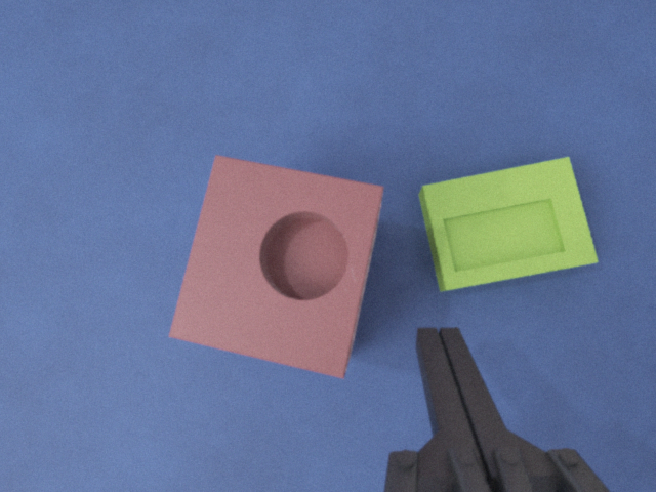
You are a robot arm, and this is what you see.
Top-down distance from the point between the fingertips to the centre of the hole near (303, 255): 5.6cm
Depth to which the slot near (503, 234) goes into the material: 0.4cm
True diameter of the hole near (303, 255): 3.2cm
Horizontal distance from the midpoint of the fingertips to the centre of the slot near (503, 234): 5.9cm
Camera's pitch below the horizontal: 81 degrees
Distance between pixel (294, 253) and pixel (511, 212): 11.0cm
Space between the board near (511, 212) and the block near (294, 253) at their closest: 2.3cm
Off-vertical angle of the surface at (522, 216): 90 degrees
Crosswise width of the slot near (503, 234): 2.6cm
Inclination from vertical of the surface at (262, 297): 90 degrees
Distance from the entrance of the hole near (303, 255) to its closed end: 1.2cm
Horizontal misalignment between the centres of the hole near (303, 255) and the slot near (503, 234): 8.8cm
